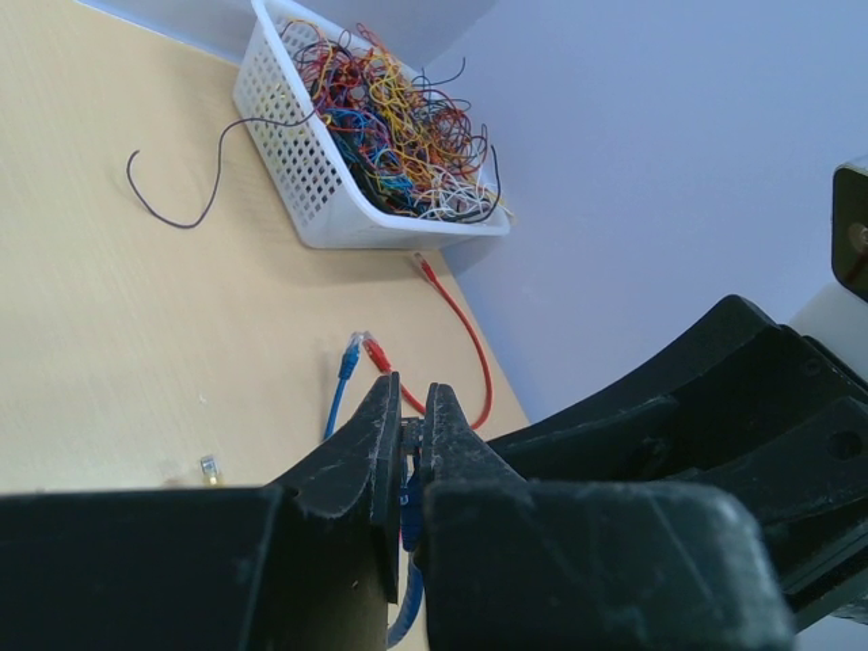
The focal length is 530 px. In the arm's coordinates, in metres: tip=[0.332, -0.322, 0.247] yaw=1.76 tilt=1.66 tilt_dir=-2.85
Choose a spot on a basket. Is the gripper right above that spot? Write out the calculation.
Basket: pixel (332, 216)
Spot straight below the gripper: (70, 602)
Offset right in the picture ≈ 0.044 m
Offset up in the picture ≈ 0.331 m
Picture right, in the arm's axes = (cos(yaw), sin(yaw)) = (cos(1.76), sin(1.76)) = (-0.188, 0.982)
Picture up, in the arm's axes = (-sin(yaw), cos(yaw)) = (-0.982, -0.188)
Move = offset right * picture right + offset up * picture up = 0.044 * (-0.188, 0.982) + 0.331 * (-0.982, -0.188) = (-0.333, -0.019) m
New position = tip + move = (0.332, -0.322) + (-0.333, -0.019) = (-0.001, -0.341) m
Distance to move = sqrt((-0.333)^2 + (-0.019)^2) = 0.334 m
Lined up (within 0.02 m)? 0.334 >= 0.02, so no
